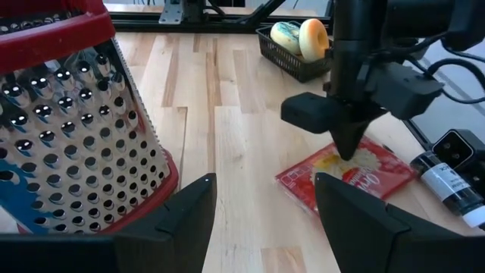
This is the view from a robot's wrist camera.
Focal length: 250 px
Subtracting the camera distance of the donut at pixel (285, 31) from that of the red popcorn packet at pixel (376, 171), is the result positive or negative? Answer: negative
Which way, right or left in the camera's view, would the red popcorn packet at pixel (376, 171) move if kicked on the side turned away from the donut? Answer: left
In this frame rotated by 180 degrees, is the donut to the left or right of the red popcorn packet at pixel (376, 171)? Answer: right
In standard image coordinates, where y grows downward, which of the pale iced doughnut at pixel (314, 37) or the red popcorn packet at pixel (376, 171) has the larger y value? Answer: the red popcorn packet
